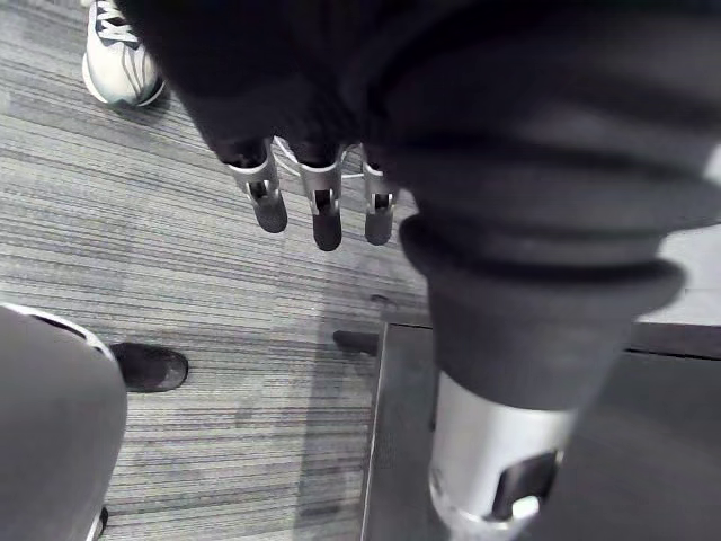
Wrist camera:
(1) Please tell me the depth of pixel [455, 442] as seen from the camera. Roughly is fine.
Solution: About 0.07m
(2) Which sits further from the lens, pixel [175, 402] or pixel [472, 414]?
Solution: Pixel [175, 402]
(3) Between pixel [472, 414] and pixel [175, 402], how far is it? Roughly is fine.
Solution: About 0.56m
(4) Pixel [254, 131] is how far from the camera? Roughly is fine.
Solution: About 0.09m
